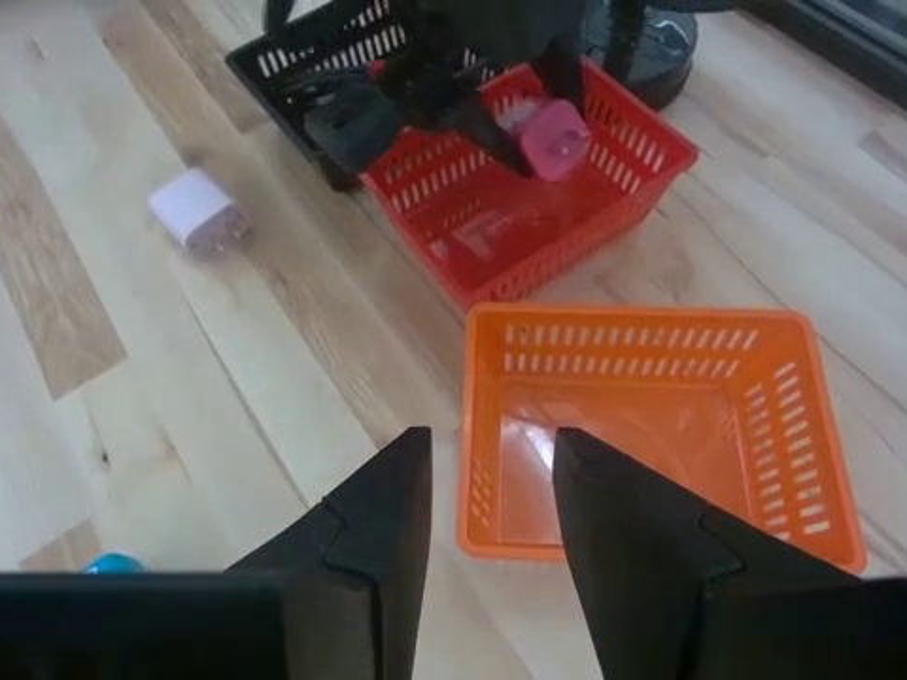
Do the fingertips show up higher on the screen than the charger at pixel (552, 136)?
No
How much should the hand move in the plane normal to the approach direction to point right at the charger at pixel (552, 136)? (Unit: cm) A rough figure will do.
Right 5 centimeters; up 5 centimeters
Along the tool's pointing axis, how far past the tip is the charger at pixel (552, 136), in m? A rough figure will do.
Roughly 0.24 meters
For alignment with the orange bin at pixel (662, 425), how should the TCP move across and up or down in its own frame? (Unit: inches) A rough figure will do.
Right 4 inches; down 4 inches
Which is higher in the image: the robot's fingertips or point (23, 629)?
The robot's fingertips
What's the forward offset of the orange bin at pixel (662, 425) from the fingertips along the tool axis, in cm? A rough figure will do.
Roughly 18 centimeters
